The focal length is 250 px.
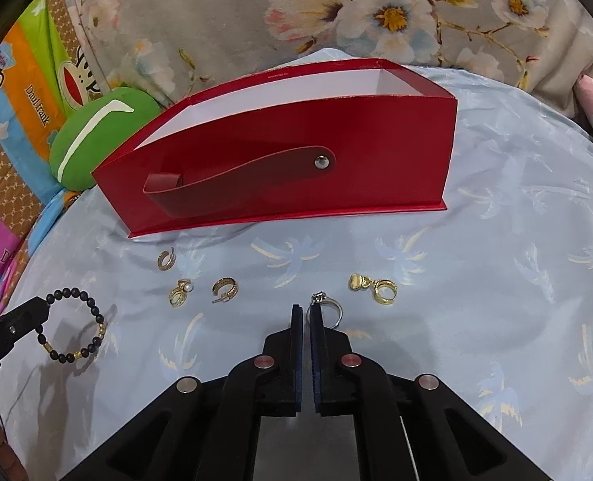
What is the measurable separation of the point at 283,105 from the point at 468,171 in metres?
0.19

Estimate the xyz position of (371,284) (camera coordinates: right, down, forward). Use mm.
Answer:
(44, 26, 141)

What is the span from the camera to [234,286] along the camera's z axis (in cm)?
16.1

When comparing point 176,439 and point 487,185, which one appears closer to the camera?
point 176,439

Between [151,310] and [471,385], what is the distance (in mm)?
212

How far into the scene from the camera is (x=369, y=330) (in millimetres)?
122

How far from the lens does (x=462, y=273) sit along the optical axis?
0.429ft

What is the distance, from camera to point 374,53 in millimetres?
401

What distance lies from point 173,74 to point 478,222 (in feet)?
2.31

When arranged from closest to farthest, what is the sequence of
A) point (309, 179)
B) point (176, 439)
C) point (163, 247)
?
1. point (176, 439)
2. point (309, 179)
3. point (163, 247)

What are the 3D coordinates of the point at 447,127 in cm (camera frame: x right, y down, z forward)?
(9.9, -7.6, 13.1)

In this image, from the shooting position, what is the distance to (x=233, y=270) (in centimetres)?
17.1

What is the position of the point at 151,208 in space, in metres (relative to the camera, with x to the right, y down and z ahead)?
(-0.140, -0.032, 0.211)

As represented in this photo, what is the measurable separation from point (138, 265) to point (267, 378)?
191mm

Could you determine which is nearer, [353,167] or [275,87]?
[353,167]

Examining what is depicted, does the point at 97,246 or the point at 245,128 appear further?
the point at 97,246

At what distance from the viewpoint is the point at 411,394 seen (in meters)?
0.06

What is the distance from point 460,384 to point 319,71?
0.39 metres

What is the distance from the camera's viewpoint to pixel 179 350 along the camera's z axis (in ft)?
0.44

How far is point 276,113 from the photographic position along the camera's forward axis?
0.14 meters

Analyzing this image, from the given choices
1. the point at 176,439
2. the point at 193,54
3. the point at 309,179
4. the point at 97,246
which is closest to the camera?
the point at 176,439

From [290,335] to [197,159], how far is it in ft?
0.47

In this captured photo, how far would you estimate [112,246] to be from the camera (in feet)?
0.78
